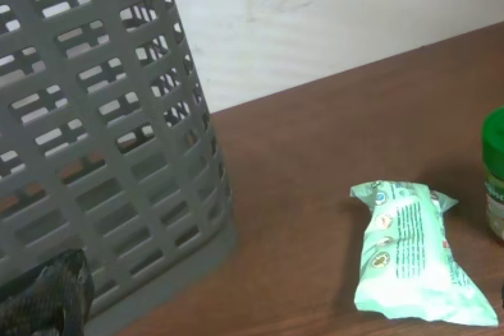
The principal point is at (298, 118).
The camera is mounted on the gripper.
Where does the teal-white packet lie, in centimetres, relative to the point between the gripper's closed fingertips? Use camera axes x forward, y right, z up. (14.7, 7.0, -6.2)
